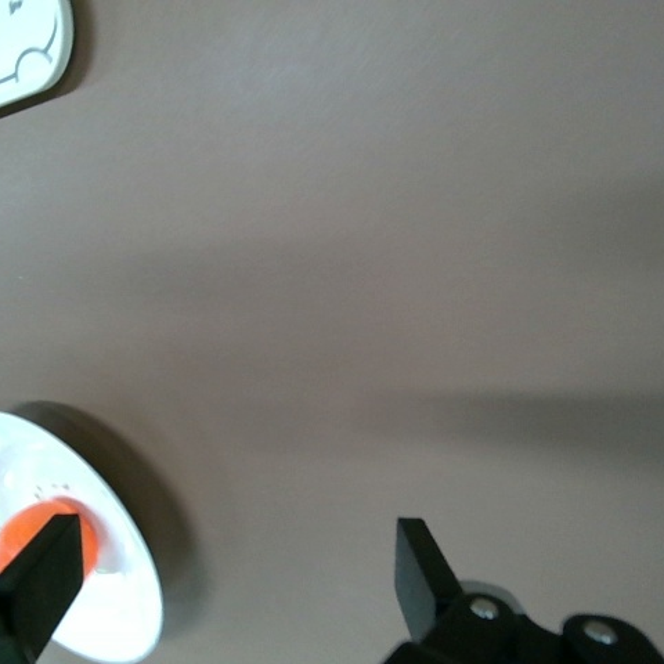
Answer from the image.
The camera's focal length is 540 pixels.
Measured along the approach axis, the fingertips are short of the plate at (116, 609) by 0.23 m.
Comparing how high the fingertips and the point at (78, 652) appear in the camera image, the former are higher.
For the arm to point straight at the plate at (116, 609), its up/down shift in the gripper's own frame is 0.18 m down.
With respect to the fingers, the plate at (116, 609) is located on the left.
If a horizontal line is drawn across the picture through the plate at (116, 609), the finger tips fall above it.
